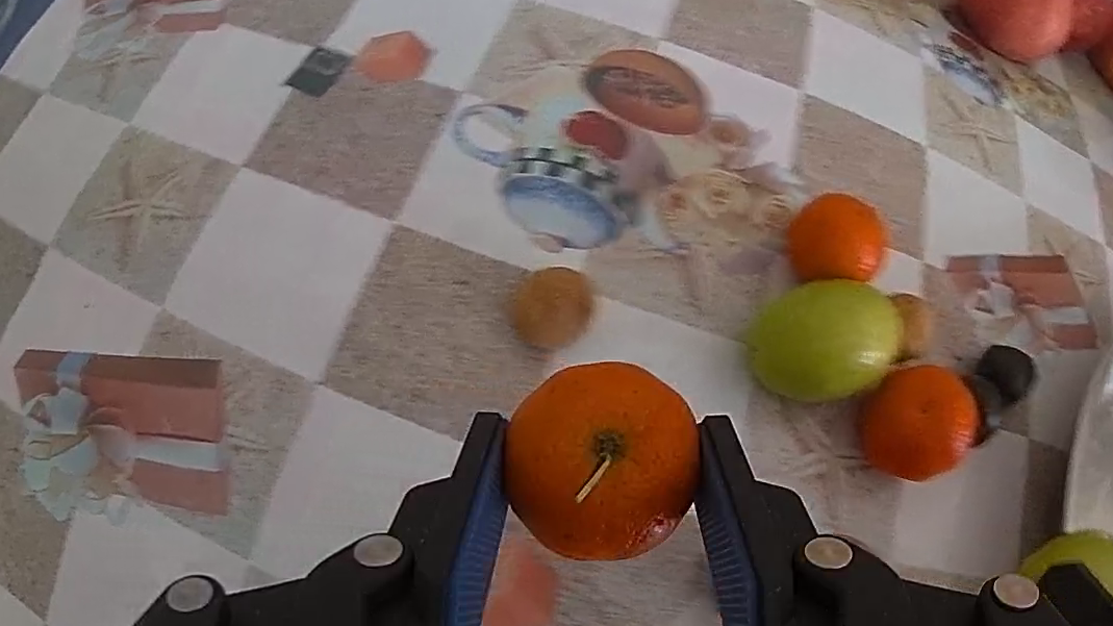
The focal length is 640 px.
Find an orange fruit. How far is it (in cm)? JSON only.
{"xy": [603, 442], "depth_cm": 9.9}
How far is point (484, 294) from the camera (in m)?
0.204
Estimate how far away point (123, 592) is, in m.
0.139
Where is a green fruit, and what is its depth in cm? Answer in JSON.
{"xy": [829, 339], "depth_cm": 18.1}
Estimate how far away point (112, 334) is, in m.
0.173
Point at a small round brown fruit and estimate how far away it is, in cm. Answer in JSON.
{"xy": [551, 306], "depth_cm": 18.6}
